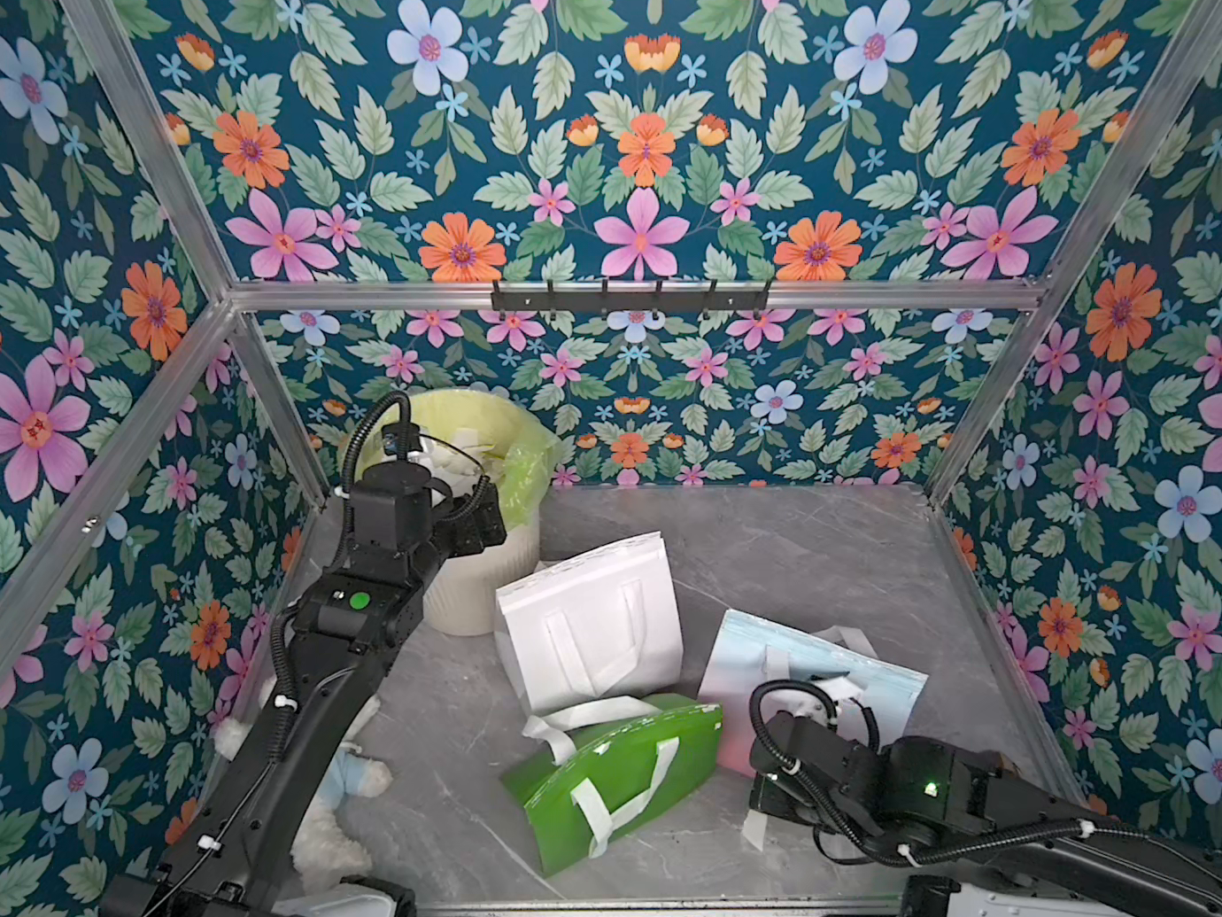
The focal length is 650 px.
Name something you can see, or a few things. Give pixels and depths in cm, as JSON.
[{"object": "black hook rack", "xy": [550, 301], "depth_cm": 93.5}]
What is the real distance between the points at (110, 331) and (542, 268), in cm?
54.2
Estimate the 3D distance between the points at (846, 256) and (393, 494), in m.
0.753
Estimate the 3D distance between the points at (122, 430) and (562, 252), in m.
0.599
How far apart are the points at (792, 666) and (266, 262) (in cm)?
90.4
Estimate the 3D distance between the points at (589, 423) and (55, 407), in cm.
73.6
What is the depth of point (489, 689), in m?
0.973
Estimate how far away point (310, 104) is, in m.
0.770
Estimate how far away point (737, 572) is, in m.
1.119
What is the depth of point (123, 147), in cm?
76.9
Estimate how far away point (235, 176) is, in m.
0.835
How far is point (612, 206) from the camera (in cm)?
86.4
